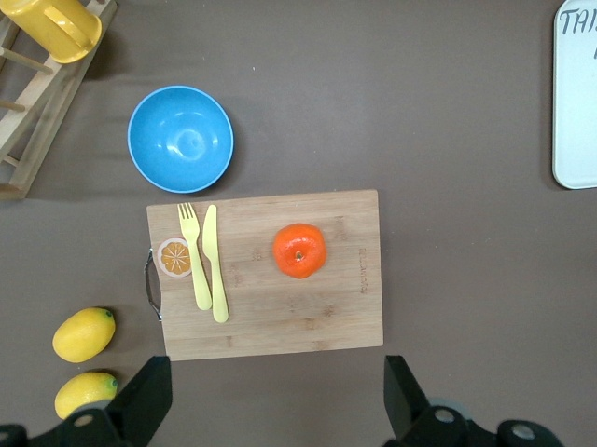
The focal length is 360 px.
Prompt: Is the orange seen at <299, 249> under 4 cm wide?
1. Yes
2. No
Response: 2

Prompt: What should the robot do to move the cutting board seen at <283, 314> to where the orange seen at <299, 249> is? Give the distances along the camera's left/right, up/down and forward/back.
1. right by 2.5 cm, then down by 10.2 cm, then back by 7.1 cm
2. left by 2.5 cm, then up by 10.2 cm, then back by 7.1 cm
3. left by 2.5 cm, then down by 10.2 cm, then back by 7.1 cm
4. right by 2.5 cm, then up by 10.2 cm, then back by 7.1 cm
Response: 4

